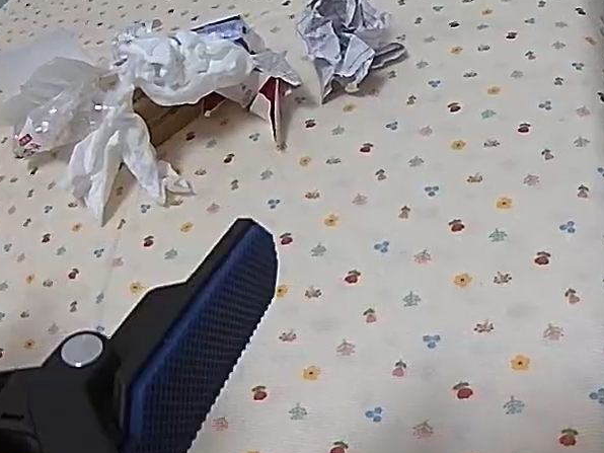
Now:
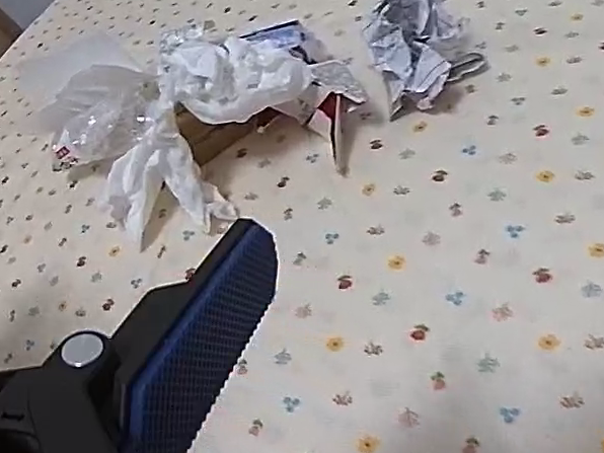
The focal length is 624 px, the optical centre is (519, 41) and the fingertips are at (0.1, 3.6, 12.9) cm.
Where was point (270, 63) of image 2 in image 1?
[217, 51]
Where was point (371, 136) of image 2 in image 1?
[305, 116]
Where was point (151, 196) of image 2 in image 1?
[110, 174]
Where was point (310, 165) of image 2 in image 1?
[252, 142]
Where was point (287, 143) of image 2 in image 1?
[231, 125]
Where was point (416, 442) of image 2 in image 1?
[352, 368]
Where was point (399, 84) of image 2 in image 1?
[330, 69]
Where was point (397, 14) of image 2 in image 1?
[328, 8]
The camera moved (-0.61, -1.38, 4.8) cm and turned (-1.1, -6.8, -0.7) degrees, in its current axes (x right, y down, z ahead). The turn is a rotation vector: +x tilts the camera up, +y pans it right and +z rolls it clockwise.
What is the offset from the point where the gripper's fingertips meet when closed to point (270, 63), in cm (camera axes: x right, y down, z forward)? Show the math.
Same point in image 1: (217, 51)
Lens distortion: too large to triangulate
Depth by eye ≈ 30.9 cm
Right of the camera ≈ -13.1 cm
Down from the camera ≈ 1.1 cm
Offset = (right, down, depth) - fingertips = (-13.1, 1.1, 30.9) - (0.1, 3.6, 12.9) = (-13.2, -2.5, 18.0) cm
Between the fingers? no
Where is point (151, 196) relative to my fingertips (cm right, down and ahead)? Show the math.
Same point in image 1: (110, 174)
Lens distortion: too large to triangulate
Depth by eye ≈ 29.5 cm
Right of the camera ≈ -20.5 cm
Down from the camera ≈ 8.6 cm
Offset = (right, down, depth) - fingertips = (-20.5, 8.6, 29.5) - (0.1, 3.6, 12.9) = (-20.6, 5.0, 16.6) cm
Between the fingers? no
